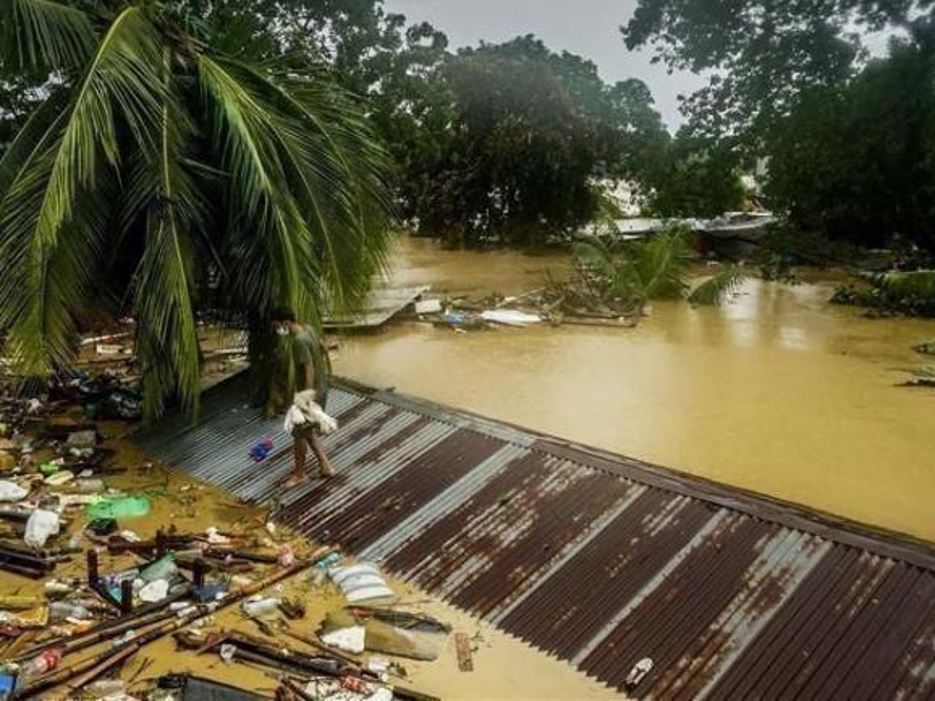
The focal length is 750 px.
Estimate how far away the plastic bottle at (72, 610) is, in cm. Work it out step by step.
Endpoints: (49, 612), (91, 614)
Physical size ≈ 25.7 cm
Apparent size = √((91 − 49)² + (614 − 612)²) = 42 px
Distance = focal length × physical size ÷ apparent size = 750 × 25.7 ÷ 42 = 458.9 cm
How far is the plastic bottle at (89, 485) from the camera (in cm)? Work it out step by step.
Endpoints: (72, 486), (104, 484)
Physical size ≈ 27.8 cm
Apparent size = √((104 − 72)² + (486 − 484)²) = 32 px
Distance = focal length × physical size ÷ apparent size = 750 × 27.8 ÷ 32 = 651.6 cm
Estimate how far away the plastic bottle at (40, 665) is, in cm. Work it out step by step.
Endpoints: (20, 674), (60, 655)
Physical size ≈ 24.5 cm
Apparent size = √((60 − 20)² + (674 − 655)²) = 44 px
Distance = focal length × physical size ÷ apparent size = 750 × 24.5 ÷ 44 = 417.6 cm
